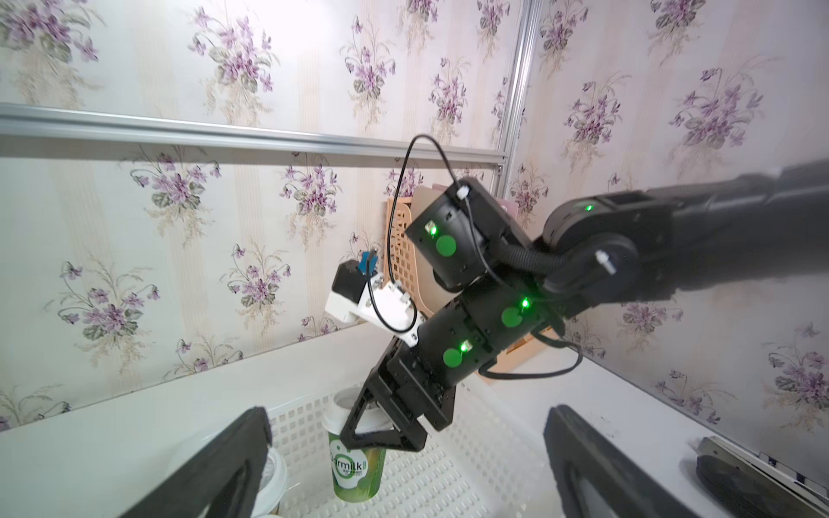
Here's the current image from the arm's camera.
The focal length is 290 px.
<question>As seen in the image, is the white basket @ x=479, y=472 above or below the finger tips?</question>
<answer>The white basket @ x=479, y=472 appears below the finger tips in the image.</answer>
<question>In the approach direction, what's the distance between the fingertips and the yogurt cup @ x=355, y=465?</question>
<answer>82 millimetres forward.</answer>
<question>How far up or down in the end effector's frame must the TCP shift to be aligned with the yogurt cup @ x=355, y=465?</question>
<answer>The up/down move of the end effector in its own frame that lines it up with the yogurt cup @ x=355, y=465 is 172 millimetres down.</answer>
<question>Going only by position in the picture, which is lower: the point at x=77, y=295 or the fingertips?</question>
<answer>In the picture, the fingertips appear lower than the point at x=77, y=295.</answer>
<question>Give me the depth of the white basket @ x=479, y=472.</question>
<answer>I'd estimate 389 millimetres.</answer>
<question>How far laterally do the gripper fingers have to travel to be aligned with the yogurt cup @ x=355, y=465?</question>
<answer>Looks like 46 millimetres to the left.</answer>
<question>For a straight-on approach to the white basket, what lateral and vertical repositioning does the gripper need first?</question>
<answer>94 millimetres to the right and 330 millimetres down, then it's aligned.</answer>
